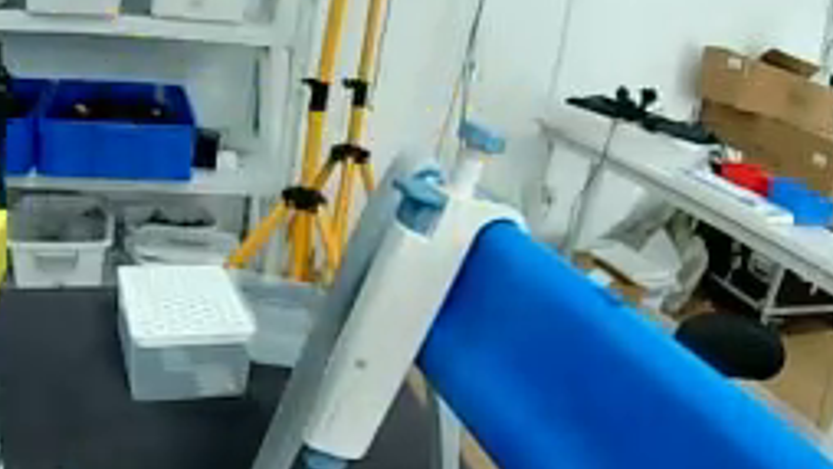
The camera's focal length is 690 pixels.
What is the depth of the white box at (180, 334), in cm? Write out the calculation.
Physical size: about 10.5 cm
Edge pixels: (122, 334), (250, 334)
Size in the image = 250 - 122 = 128 px
Distance from the camera = focal length * physical size / size in the image = 690 * 10.5 / 128 = 56.6 cm
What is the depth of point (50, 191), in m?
2.071
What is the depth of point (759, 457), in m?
0.140
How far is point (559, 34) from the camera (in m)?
2.668
